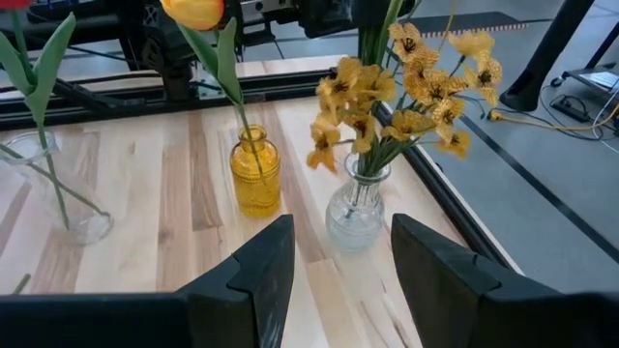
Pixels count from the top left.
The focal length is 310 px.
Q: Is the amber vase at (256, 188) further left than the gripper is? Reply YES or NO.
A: YES.
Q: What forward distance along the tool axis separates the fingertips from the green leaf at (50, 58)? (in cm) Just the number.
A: 18.5
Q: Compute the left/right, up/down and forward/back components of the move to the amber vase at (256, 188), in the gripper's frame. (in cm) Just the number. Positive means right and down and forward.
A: -8.4, 10.0, 27.5
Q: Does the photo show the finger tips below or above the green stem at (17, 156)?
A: Below.
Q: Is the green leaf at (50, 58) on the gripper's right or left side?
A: left
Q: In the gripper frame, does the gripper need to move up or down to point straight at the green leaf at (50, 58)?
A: up
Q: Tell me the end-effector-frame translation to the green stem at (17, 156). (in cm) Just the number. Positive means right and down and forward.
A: -30.9, 3.5, 20.2
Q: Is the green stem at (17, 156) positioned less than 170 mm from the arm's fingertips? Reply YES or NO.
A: NO.
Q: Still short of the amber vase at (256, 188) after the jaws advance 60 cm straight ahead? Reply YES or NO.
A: NO.
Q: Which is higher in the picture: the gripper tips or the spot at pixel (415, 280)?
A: The gripper tips.
